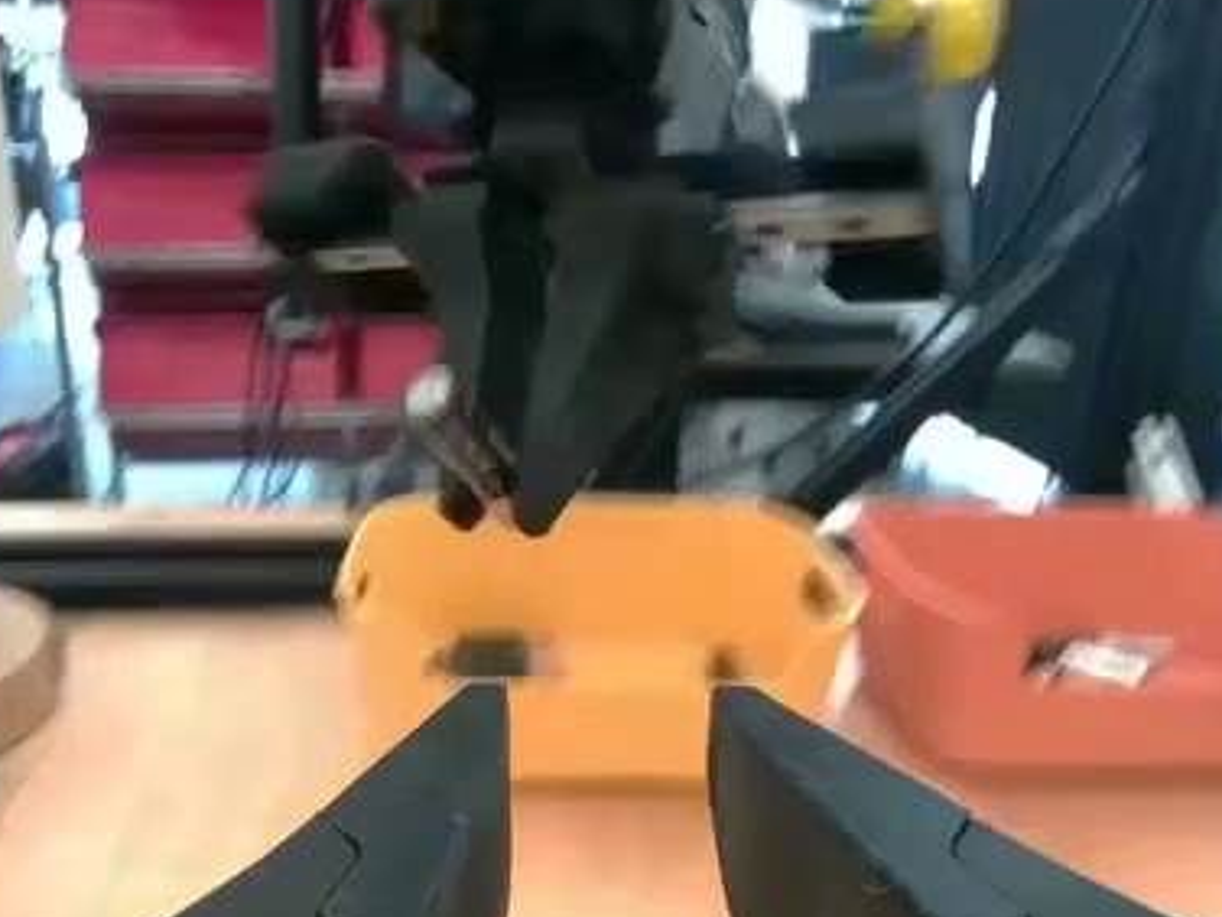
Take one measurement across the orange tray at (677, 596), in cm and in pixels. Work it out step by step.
Physical size ≈ 18.5 cm
Opposite edges: (355, 638), (846, 638)
Size in pixels = 846 − 355 = 491 px
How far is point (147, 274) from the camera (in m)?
2.238
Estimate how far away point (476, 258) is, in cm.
25.4
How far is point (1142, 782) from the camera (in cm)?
43.9
